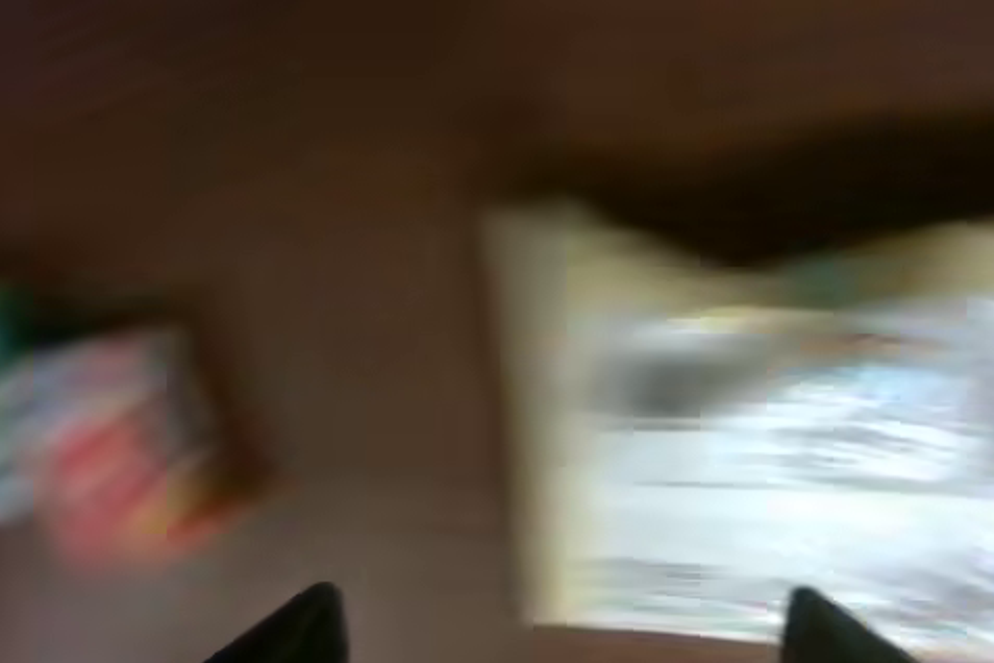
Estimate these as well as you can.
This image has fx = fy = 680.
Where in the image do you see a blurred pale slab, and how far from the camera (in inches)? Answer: <880, 451>, 7.7 inches
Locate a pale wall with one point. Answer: Not visible.
